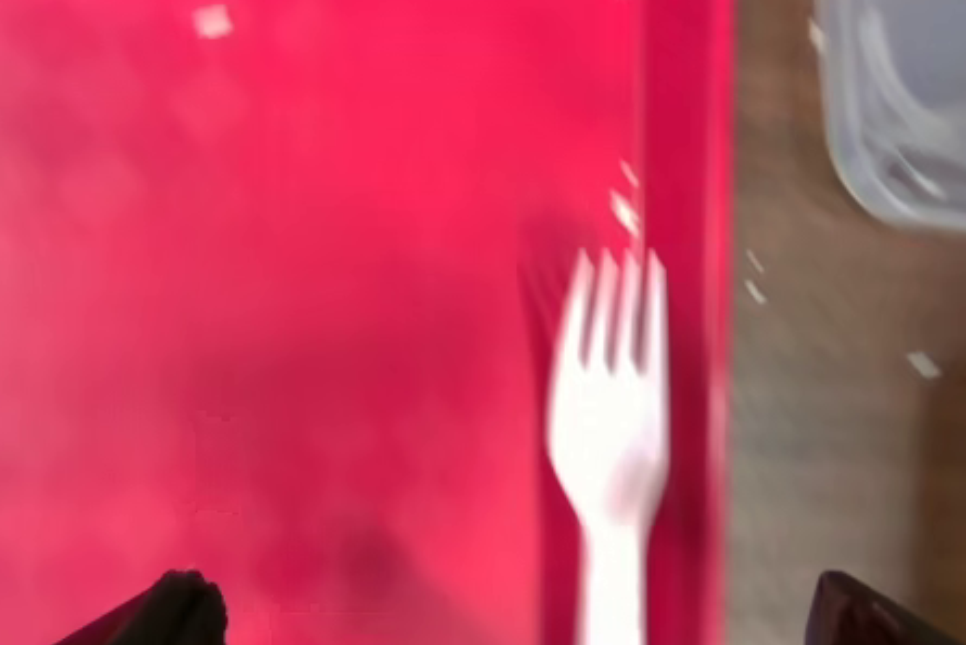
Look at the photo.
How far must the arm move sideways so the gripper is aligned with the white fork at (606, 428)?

1.9 cm right

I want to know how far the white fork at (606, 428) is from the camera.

14.8 cm

